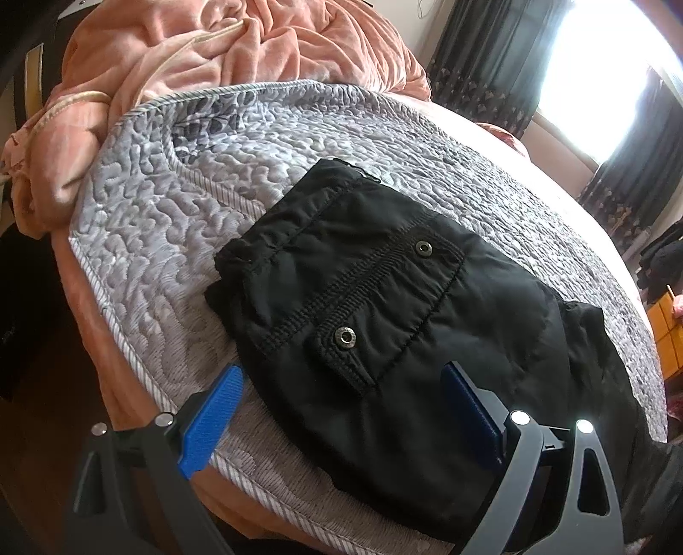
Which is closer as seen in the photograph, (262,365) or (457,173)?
(262,365)

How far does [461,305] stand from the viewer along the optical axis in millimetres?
152

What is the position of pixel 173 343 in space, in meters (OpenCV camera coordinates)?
(-0.105, 0.034, 0.137)

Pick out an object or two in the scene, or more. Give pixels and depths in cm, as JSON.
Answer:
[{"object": "black pants", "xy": [384, 325], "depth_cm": 14.0}, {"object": "grey quilt", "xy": [179, 222], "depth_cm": 19.5}]

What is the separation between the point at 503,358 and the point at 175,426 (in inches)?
6.87

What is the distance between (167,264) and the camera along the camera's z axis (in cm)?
16.8

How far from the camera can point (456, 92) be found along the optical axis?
208.9cm

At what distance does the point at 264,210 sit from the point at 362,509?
0.768 ft

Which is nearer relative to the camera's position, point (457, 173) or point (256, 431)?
point (256, 431)

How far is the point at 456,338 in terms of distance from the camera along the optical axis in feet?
0.464

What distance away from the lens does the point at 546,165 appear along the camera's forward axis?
6.694 feet

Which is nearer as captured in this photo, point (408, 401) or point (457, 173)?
point (408, 401)

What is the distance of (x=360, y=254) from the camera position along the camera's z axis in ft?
0.532

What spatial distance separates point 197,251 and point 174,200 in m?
0.081

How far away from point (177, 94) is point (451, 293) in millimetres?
326

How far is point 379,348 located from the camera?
0.133 meters

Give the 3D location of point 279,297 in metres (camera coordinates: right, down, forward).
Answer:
(-0.034, 0.004, 0.141)

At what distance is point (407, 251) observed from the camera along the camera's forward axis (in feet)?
0.546
